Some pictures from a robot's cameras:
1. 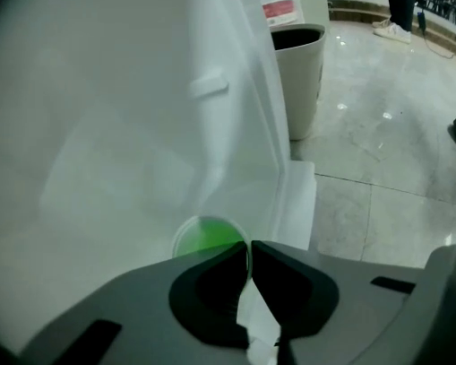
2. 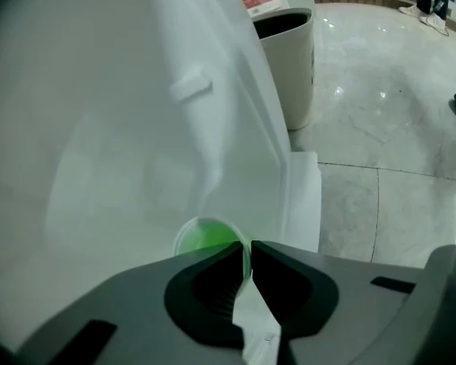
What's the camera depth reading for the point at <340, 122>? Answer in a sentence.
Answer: The estimated depth of the point at <340, 122> from the camera is 9 in.
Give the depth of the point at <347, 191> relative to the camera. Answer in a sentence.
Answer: The distance from the camera to the point at <347, 191> comes out to 8 in.
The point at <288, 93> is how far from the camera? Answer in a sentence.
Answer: Measured from the camera, the point at <288, 93> is 7 in away.
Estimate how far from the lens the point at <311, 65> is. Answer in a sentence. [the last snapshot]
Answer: The depth of the point at <311, 65> is 6 in.
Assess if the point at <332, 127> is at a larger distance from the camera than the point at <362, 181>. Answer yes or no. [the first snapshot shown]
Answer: yes
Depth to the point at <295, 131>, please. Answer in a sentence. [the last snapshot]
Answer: By my estimate, the point at <295, 131> is 11 in from the camera.
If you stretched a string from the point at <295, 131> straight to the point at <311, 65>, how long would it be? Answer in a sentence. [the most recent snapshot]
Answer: The 3D distance between the point at <295, 131> and the point at <311, 65> comes to 6 in.
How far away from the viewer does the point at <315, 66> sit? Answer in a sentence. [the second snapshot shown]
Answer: Measured from the camera, the point at <315, 66> is 11 in away.
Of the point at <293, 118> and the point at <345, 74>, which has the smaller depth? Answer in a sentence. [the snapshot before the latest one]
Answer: Between the point at <293, 118> and the point at <345, 74>, the one more in the foreground is the point at <293, 118>.
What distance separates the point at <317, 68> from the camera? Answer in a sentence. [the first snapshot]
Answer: The distance from the camera to the point at <317, 68> comes out to 5 in.
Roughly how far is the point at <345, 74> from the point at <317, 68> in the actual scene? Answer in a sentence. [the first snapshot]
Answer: Taking depth into account, the point at <345, 74> and the point at <317, 68> are 13 in apart.
